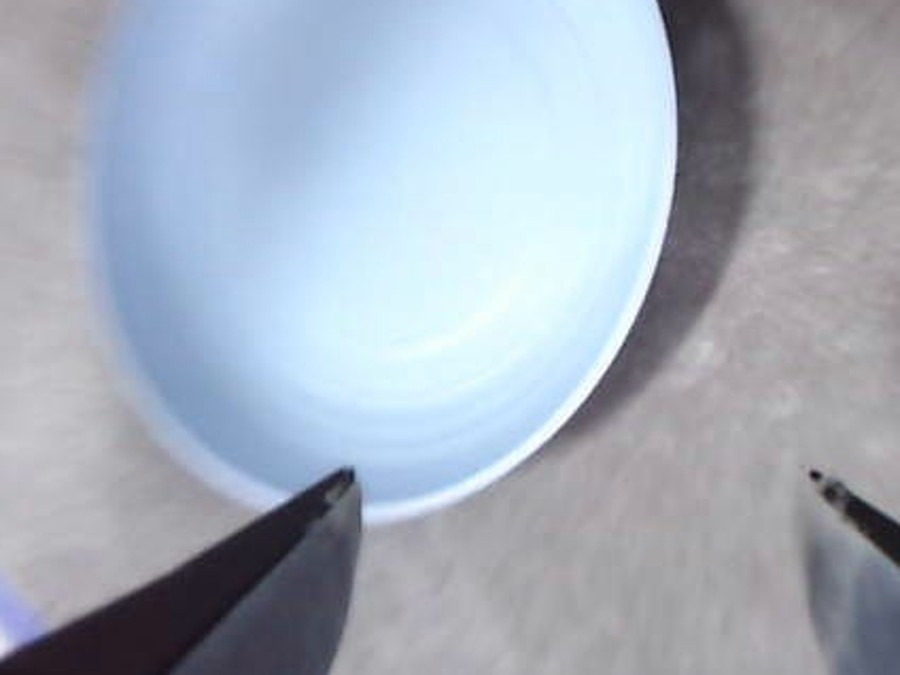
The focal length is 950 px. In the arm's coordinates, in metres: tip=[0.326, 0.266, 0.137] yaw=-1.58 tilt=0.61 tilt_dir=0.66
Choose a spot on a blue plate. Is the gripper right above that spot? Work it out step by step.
Blue plate: pixel (376, 143)
Where the gripper would land: (774, 454)
Offset right in the picture: about -0.121 m
Offset up in the picture: about 0.091 m
Picture right, in the arm's axes = (cos(yaw), sin(yaw)) = (cos(-1.58), sin(-1.58)) = (-0.009, -1.000)
Picture up, in the arm's axes = (-sin(yaw), cos(yaw)) = (1.000, -0.009)
Move = offset right * picture right + offset up * picture up = -0.121 * (-0.009, -1.000) + 0.091 * (1.000, -0.009) = (0.092, 0.120) m
Target = tip + move = (0.326, 0.266) + (0.092, 0.120) = (0.418, 0.386) m
Length of the move = sqrt(0.092^2 + 0.120^2) = 0.151 m
Lined up (within 0.02 m)? 0.151 >= 0.02, so no
